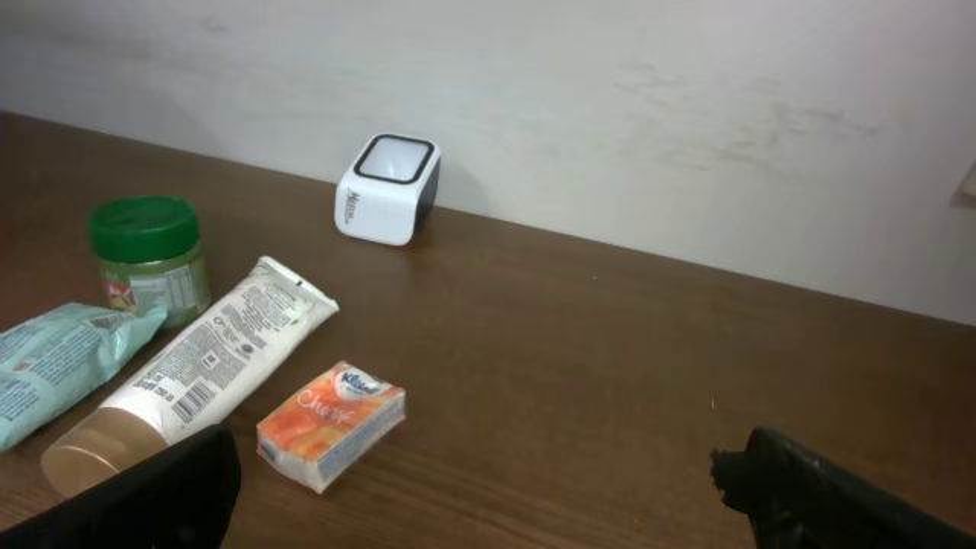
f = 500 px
The z-distance from the camera to the orange tissue pack is 283 millimeters.
The width of the orange tissue pack is 76 millimeters.
